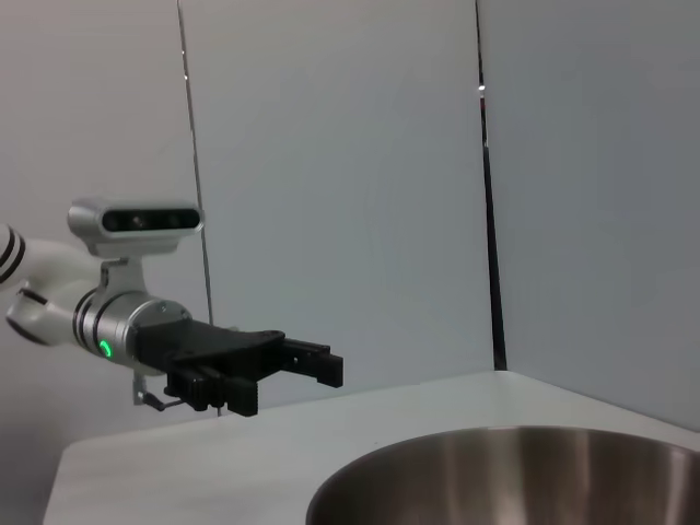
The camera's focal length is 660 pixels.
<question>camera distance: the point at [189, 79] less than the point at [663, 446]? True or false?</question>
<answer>False</answer>
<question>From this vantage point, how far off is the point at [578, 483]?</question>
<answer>41.3 cm</answer>
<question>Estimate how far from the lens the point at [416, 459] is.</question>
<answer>43.2 cm</answer>
